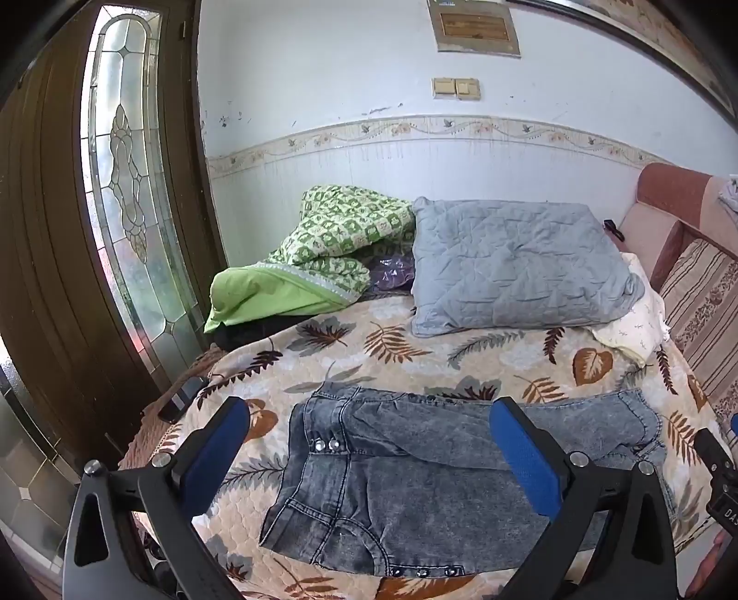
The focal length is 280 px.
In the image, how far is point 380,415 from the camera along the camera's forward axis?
387 mm

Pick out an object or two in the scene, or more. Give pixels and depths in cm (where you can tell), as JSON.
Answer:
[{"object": "grey pillow", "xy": [517, 263], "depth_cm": 61.4}, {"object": "leaf-patterned cover", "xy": [415, 351], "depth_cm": 61.6}, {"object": "glazed wooden door", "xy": [120, 185]}, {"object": "green patterned quilt", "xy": [342, 240], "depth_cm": 72.6}]

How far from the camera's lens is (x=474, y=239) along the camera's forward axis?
2.219ft

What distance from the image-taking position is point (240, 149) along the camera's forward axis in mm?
975

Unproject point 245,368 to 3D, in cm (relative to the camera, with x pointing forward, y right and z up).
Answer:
(59.0, -27.6, -11.3)

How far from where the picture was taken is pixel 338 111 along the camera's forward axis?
2.796 ft

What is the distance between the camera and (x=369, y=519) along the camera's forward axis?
28.3 centimetres

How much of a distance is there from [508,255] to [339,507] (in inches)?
25.14

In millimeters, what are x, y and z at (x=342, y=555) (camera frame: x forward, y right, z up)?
(246, -30, -281)

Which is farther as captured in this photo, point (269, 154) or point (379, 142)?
point (269, 154)

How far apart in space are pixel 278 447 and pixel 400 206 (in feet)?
2.300

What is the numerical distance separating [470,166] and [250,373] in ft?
3.155

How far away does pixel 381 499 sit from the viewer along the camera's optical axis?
0.302 meters

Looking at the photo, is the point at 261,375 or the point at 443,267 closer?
the point at 261,375

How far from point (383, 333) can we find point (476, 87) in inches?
36.95

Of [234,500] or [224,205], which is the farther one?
[224,205]

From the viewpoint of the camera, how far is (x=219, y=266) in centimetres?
113.1

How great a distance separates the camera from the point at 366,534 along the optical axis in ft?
0.864
